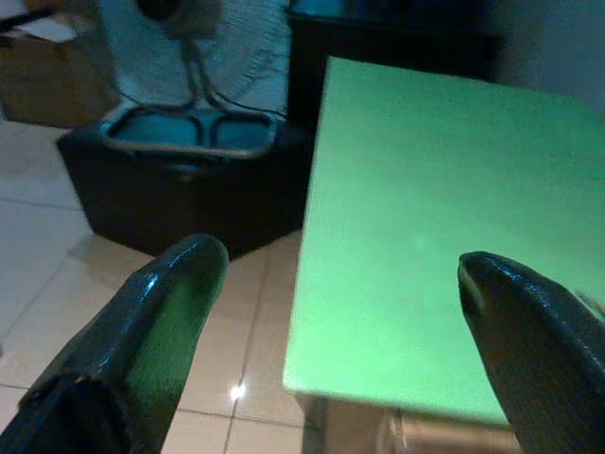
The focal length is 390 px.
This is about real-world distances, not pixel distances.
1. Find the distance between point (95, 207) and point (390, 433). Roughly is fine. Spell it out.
eight hundred ninety-seven millimetres
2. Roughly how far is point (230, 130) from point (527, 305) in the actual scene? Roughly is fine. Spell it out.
eight hundred eighty-five millimetres
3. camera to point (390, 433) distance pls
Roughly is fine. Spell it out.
two hundred seventy-three millimetres
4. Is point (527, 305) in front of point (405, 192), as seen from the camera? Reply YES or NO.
YES
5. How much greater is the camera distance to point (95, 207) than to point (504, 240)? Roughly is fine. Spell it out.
five hundred forty-nine millimetres
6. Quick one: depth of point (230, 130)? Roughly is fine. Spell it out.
eight hundred ninety-two millimetres
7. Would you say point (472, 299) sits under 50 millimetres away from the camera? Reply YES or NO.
NO
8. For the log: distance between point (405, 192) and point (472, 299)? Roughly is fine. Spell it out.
three hundred thirty-three millimetres
